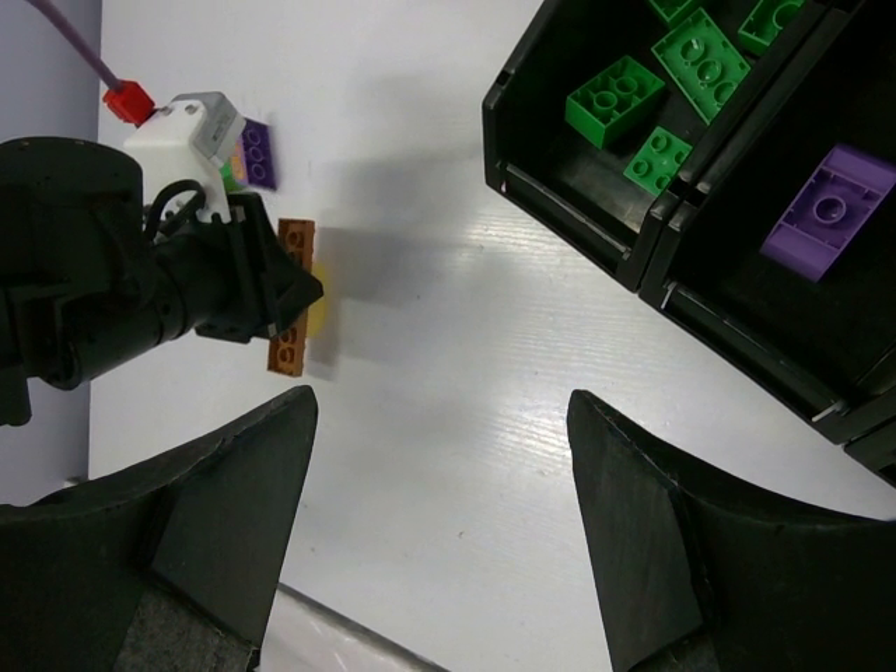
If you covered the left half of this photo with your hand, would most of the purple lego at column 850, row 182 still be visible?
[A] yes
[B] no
[A]
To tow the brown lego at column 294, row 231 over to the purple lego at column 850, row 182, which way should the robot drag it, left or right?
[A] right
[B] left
[A]
